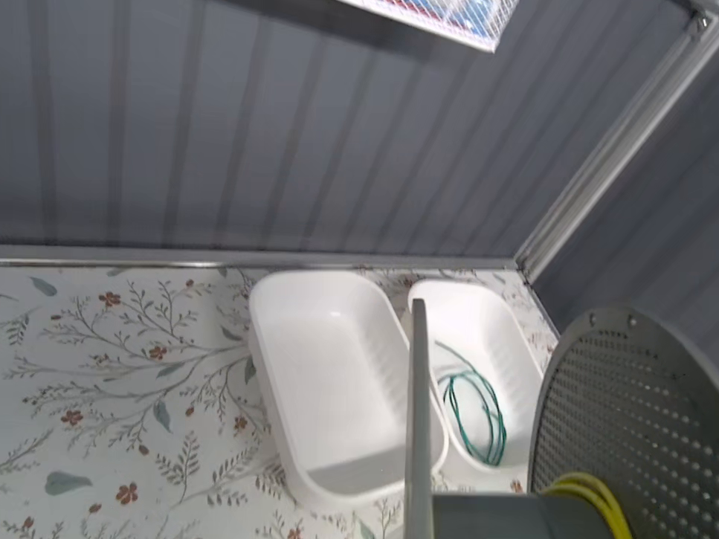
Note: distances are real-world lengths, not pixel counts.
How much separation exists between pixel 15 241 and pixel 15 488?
10.51 inches

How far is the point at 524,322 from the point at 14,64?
66.3 cm

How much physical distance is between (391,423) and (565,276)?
1.468 ft

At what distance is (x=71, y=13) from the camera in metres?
0.439

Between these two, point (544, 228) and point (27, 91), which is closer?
point (27, 91)

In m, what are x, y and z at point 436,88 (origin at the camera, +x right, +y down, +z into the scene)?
(0.094, -0.195, 0.585)

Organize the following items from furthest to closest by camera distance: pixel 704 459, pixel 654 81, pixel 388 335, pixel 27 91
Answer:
pixel 654 81
pixel 388 335
pixel 27 91
pixel 704 459

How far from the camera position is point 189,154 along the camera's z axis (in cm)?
56.1

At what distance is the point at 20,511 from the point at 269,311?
0.263 meters

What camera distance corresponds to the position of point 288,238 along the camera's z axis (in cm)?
69.4

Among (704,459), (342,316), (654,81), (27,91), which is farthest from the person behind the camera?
(654,81)

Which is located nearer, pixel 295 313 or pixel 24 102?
pixel 24 102

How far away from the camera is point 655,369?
0.394 feet

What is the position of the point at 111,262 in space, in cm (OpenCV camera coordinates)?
(-26.2, -0.5, 57.8)

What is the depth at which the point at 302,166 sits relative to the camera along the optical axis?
2.015ft

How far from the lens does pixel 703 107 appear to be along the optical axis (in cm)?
62.9

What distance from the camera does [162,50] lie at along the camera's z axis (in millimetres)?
478

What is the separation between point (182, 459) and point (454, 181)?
0.471m

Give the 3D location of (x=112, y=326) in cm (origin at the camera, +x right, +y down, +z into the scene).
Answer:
(-23.9, 5.4, 52.6)

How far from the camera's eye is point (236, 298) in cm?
60.2

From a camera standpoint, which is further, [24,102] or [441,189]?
[441,189]

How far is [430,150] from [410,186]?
0.058 m

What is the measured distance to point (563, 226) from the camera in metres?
0.821
